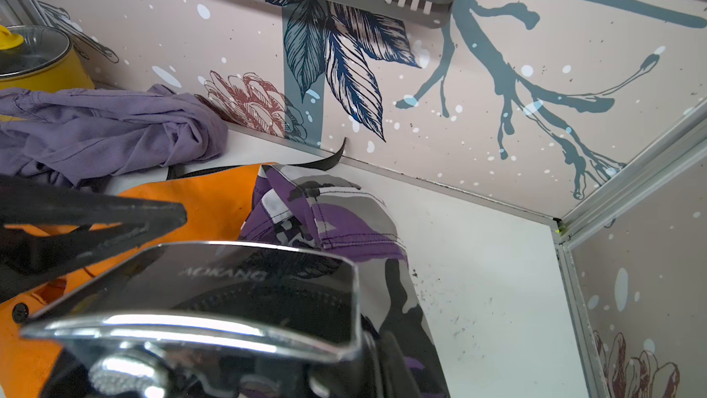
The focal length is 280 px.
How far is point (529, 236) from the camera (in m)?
0.559
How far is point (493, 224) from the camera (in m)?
0.565
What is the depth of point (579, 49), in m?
0.401
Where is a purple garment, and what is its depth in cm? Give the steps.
Position in the image: (87, 134)
Endpoints: (94, 90), (96, 177)
Apparent span = √((96 - 94)² + (177 - 90)²) = 87 px
Real span ≈ 12.8 cm
Depth = focal length × real span / apparent span = 280 × 12.8 / 87 = 41.2 cm
